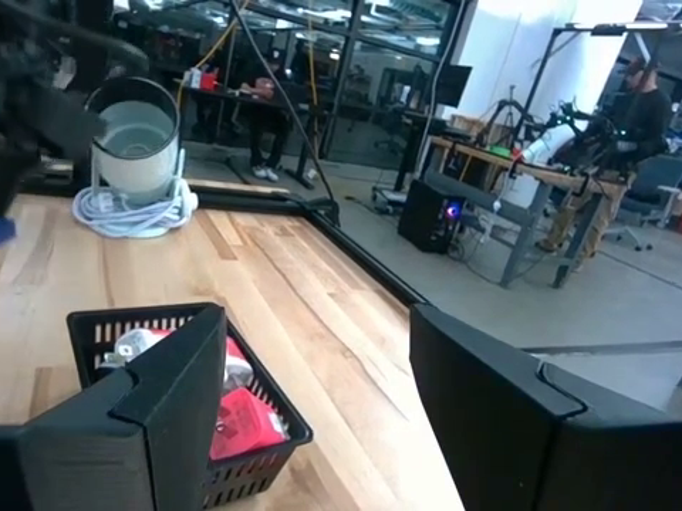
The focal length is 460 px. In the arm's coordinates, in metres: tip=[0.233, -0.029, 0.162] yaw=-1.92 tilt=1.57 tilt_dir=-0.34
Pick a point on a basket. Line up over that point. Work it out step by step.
Basket: at (243, 474)
Where the gripper would land: below the picture
Offset right in the picture ≈ -0.008 m
Offset up in the picture ≈ 0.100 m
Picture right, in the arm's axes = (cos(yaw), sin(yaw)) = (cos(-1.92), sin(-1.92)) = (-0.342, -0.940)
Picture up, in the arm's axes = (-sin(yaw), cos(yaw)) = (0.940, -0.342)
Move = offset right × picture right + offset up × picture up = -0.008 × (-0.342, -0.940) + 0.100 × (0.940, -0.342) = (0.097, -0.027) m
New position = tip + move = (0.233, -0.029) + (0.097, -0.027) = (0.330, -0.056) m
Length of the move = √(0.097² + (-0.027)²) = 0.101 m
Lined up already (within 0.02 m)? 0.101 ≥ 0.02, so no
